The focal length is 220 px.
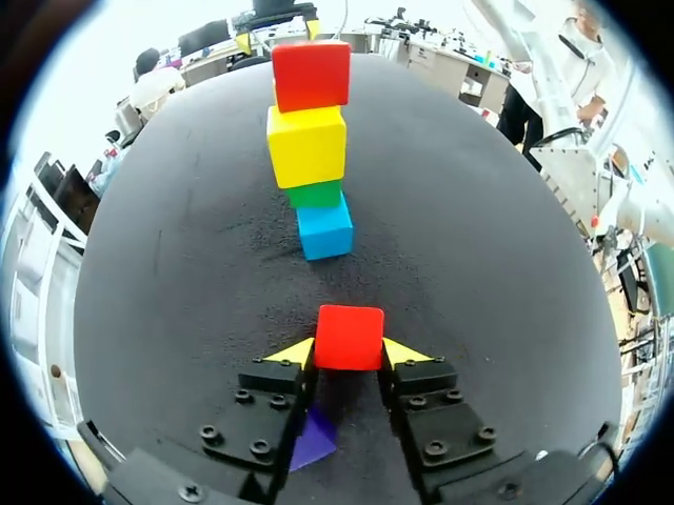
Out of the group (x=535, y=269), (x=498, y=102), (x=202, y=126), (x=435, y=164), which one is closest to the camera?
(x=535, y=269)

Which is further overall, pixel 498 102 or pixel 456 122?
pixel 498 102

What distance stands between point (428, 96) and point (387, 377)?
1.447ft

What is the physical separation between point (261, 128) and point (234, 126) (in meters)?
0.049

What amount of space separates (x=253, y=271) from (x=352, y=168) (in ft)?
0.408

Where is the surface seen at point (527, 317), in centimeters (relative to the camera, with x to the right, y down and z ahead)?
(14.5, 4.8, 13.1)

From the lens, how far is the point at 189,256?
14.2 centimetres

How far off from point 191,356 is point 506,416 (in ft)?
0.723

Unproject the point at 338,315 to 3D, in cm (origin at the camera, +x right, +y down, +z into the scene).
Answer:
(-0.4, 2.6, 9.9)

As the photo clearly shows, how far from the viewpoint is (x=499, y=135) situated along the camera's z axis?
0.898 feet

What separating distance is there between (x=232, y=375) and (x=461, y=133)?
371 millimetres

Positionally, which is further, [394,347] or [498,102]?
[498,102]

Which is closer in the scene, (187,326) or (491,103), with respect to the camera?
(187,326)

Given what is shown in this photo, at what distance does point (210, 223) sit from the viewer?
157 mm

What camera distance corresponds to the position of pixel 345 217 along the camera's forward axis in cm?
12.5

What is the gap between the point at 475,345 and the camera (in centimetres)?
12.2

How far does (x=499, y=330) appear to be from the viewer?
0.126m

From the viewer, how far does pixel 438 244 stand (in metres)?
0.157

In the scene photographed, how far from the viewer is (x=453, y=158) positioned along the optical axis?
215 mm

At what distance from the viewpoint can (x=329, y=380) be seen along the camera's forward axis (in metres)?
0.111

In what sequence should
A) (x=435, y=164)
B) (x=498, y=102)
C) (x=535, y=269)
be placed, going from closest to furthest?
(x=535, y=269)
(x=435, y=164)
(x=498, y=102)

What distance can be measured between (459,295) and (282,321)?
118 millimetres

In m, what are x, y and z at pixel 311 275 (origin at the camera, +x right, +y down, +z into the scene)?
(-0.023, 0.011, 0.142)
